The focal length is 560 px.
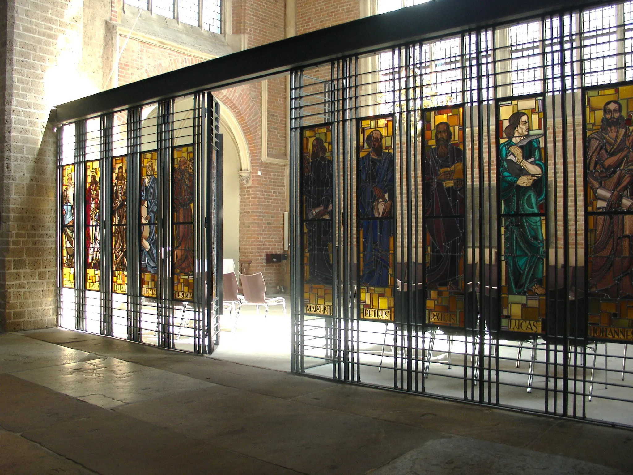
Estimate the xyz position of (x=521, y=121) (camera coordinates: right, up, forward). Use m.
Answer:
(1.51, 0.85, 4.14)

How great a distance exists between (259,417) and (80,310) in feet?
16.4

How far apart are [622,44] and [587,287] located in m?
7.73

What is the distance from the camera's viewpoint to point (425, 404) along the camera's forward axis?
4.27 m

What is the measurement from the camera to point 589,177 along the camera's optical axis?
3.84 metres

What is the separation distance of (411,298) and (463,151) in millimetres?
1237

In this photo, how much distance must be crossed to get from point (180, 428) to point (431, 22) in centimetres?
352

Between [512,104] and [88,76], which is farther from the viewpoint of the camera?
[88,76]

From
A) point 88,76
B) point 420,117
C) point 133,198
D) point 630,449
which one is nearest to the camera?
point 630,449

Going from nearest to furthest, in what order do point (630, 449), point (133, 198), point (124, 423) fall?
point (630, 449)
point (124, 423)
point (133, 198)

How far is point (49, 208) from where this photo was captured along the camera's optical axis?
8.31m

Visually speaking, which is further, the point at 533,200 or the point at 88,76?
the point at 88,76

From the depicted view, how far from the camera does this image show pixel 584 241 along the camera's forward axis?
381 cm

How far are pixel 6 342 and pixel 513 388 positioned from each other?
19.5 feet

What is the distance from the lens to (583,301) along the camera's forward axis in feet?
13.1

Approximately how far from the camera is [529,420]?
386 centimetres

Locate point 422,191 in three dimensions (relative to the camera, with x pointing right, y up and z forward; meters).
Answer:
(0.87, 0.37, 4.60)

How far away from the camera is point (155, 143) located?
1241cm

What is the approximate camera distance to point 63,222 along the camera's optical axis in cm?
834

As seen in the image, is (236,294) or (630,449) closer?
(630,449)

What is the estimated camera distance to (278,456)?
3258mm

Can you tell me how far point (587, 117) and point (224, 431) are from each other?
10.6 ft

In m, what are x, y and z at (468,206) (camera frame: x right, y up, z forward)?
(2.82, 0.58, 10.48)
